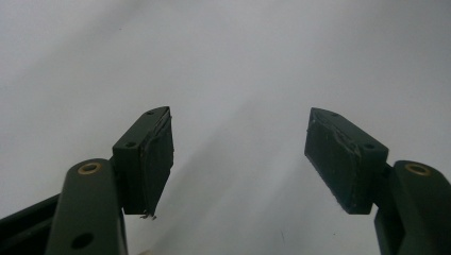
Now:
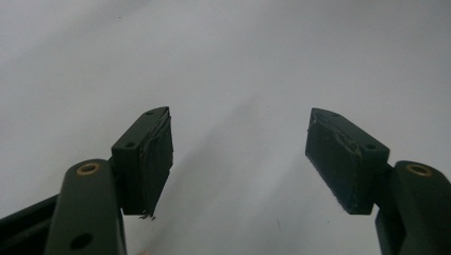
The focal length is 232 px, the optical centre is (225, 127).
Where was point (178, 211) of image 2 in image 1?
[180, 212]
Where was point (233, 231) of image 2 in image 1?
[236, 231]
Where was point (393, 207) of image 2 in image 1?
on the gripper
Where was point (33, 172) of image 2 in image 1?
[38, 174]
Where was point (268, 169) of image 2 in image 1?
[272, 169]
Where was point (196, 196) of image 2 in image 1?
[198, 196]
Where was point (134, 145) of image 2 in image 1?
on the gripper
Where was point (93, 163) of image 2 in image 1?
on the gripper
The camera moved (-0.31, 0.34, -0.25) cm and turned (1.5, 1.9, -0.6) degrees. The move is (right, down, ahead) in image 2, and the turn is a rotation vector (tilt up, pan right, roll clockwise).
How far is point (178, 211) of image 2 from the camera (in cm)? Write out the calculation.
In image 1: (180, 212)
Lens distortion: small
Corrected for the turn = (180, 212) rotated by (-1.5, -1.9, 0.6) degrees = (171, 219)
Parallax in y = 219 - 211 = 8 px, too small to triangulate
Depth by eye: about 13.1 cm
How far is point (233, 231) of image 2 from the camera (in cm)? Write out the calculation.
In image 1: (236, 231)
Lens distortion: small
Corrected for the turn = (236, 231) rotated by (-1.5, -1.9, 0.6) degrees = (227, 238)
Parallax in y = 238 - 231 = 7 px, too small to triangulate
Depth by eye: about 13.1 cm
